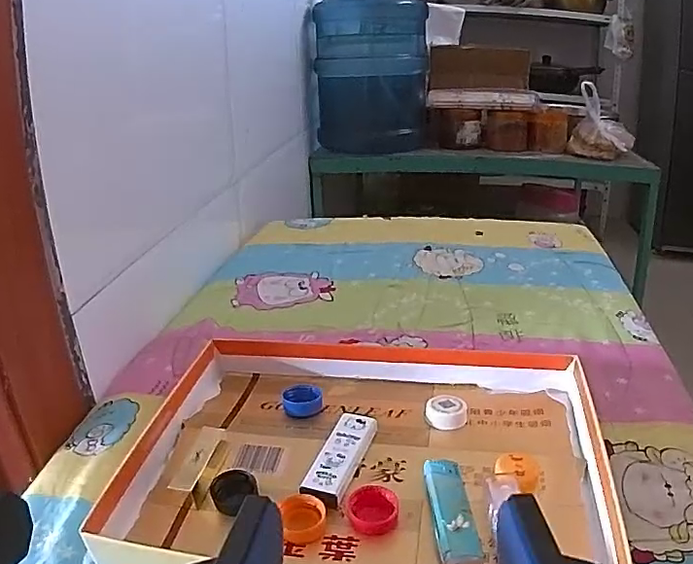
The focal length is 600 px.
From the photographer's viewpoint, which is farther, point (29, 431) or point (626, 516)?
point (29, 431)

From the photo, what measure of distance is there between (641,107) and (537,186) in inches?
29.34

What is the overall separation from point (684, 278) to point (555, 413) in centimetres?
190.2

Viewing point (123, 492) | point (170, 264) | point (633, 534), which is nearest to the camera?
point (633, 534)

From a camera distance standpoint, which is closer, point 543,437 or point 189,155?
point 543,437

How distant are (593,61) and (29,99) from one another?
233.5cm

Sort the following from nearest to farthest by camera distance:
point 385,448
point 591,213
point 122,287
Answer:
point 385,448, point 122,287, point 591,213

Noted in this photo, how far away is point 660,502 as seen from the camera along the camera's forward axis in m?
0.329

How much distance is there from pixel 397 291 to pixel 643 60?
6.964ft

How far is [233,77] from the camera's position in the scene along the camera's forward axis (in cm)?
82.8

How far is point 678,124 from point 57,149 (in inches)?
86.37

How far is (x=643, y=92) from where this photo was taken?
85.53 inches

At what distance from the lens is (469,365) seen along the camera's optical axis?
459 mm

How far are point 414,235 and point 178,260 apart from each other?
32.7 cm

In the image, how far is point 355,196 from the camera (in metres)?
2.002

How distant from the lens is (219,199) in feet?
2.613

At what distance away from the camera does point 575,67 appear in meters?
2.167

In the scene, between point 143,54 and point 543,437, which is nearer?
point 543,437

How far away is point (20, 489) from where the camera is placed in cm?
42.1

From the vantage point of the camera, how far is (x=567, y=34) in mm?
2287

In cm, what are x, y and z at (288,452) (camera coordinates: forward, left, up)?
(39.5, 4.1, -11.6)

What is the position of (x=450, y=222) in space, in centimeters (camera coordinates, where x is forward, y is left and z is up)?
(87.7, -15.3, 9.0)

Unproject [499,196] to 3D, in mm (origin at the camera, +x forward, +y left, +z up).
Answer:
(2047, -531, 307)
